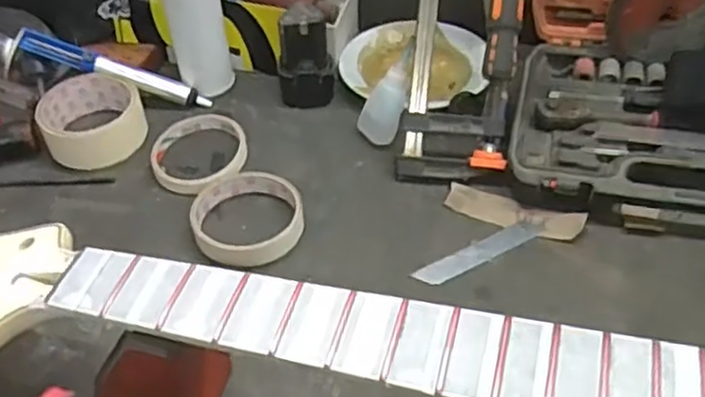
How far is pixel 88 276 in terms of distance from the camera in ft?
1.262

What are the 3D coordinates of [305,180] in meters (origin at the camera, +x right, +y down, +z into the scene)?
(-0.038, -0.014, 0.582)

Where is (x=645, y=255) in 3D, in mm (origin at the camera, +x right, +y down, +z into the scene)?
(200, 40, 520)

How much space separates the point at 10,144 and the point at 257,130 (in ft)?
0.695

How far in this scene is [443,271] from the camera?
1.680 ft

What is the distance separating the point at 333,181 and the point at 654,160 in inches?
9.28

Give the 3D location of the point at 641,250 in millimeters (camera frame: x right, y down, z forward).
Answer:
(199, 36, 522)

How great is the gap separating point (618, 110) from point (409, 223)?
0.196 metres

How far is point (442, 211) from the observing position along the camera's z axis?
1.821 ft

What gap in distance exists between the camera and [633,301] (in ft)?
1.625

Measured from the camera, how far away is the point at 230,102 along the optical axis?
26.27 inches

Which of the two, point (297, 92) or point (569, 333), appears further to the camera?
point (297, 92)

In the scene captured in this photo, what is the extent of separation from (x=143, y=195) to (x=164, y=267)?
20.7cm

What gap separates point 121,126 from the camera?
0.606m

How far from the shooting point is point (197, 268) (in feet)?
1.258

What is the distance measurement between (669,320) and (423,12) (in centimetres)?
28.4

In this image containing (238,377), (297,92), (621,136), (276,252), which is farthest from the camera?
(297,92)

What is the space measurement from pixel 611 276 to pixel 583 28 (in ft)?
0.830

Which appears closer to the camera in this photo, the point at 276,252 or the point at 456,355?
the point at 456,355

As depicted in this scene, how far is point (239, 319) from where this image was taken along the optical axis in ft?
1.166

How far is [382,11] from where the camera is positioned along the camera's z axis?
2.396ft

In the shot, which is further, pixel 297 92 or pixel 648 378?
pixel 297 92

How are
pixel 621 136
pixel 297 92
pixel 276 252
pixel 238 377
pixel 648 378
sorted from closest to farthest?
pixel 648 378 < pixel 238 377 < pixel 276 252 < pixel 621 136 < pixel 297 92
